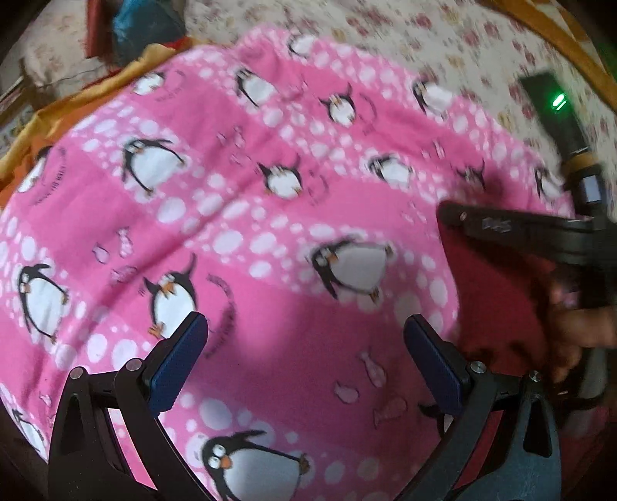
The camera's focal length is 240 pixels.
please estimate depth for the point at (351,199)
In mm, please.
200 mm
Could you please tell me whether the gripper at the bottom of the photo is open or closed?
The gripper is open.
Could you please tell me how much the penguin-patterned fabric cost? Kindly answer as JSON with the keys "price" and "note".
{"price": null, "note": "The price can't be told from the photo."}
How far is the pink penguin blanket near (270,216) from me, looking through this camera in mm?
185 mm
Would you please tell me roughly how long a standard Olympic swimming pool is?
A standard Olympic swimming pool is 50 metres long.
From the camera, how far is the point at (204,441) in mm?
83 mm
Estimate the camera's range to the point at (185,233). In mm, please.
158 mm
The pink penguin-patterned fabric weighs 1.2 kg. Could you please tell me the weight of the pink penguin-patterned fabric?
1.2 kg
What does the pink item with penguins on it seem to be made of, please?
Soft fabric
